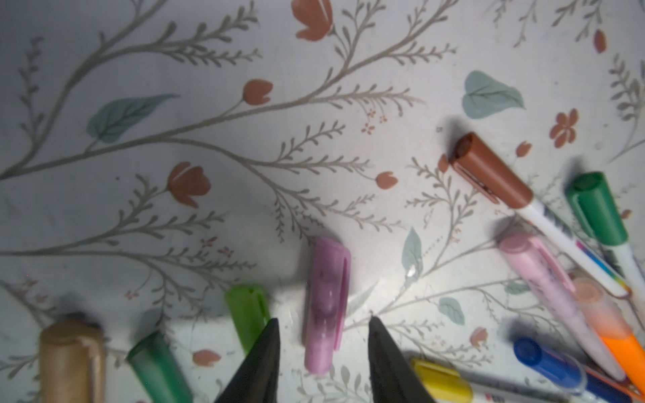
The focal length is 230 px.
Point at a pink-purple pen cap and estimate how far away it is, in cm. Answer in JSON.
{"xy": [326, 303], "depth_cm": 9.4}
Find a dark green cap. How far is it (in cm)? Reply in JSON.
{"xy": [159, 366], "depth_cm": 9.1}
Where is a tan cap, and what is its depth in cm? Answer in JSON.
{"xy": [71, 359], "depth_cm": 8.3}
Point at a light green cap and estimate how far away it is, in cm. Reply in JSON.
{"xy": [248, 314], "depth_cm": 9.2}
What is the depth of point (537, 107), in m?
0.104
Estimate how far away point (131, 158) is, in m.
0.082
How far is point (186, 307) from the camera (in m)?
0.097
